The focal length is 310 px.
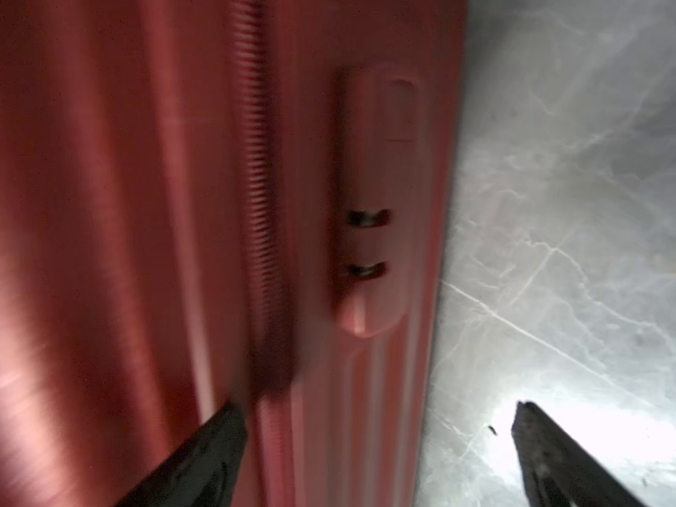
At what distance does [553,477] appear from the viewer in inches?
2.75

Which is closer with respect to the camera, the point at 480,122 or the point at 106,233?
the point at 106,233

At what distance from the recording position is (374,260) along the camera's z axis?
10.2 centimetres

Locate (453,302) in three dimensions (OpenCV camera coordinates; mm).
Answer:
(75, 30, 191)

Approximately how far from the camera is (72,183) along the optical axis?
2.71 inches

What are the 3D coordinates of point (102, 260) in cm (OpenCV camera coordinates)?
(-5.1, 0.1, 7.5)

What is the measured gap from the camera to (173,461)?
0.243 ft

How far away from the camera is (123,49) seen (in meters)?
0.067

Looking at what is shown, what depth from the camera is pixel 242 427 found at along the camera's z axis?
0.332 ft

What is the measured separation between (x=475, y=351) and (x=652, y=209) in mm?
113

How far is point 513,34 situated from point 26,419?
0.211 meters

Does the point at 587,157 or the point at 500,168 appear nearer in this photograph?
the point at 587,157

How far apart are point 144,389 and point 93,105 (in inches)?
2.50

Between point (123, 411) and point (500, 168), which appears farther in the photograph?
point (500, 168)

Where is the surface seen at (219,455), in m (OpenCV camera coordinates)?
(-0.030, 0.050, 0.087)

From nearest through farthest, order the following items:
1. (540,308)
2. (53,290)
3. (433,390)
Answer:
(53,290), (540,308), (433,390)

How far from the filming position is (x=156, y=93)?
7.1 centimetres

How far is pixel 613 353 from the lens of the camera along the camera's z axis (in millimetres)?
130

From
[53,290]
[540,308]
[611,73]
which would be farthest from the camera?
[540,308]

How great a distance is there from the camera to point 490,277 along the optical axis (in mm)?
169

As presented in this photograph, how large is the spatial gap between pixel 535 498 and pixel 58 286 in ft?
0.404

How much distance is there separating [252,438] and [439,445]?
0.171m

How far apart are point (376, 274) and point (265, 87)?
0.201 feet
